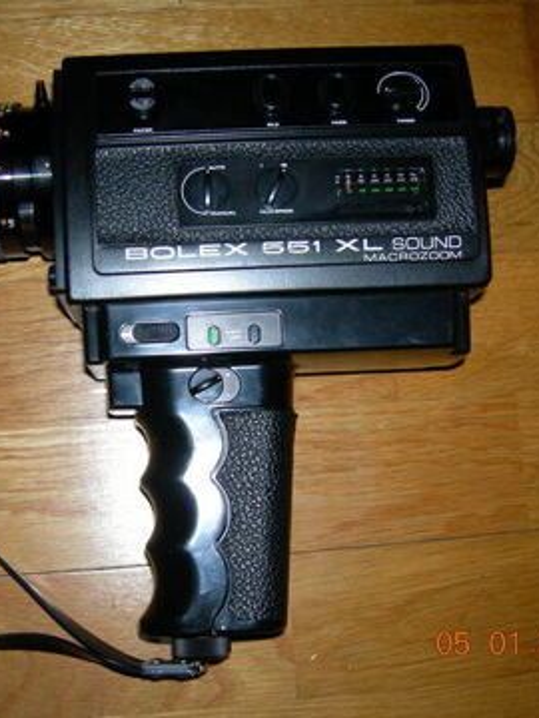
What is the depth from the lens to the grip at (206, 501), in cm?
40.6
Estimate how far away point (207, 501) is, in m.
0.386
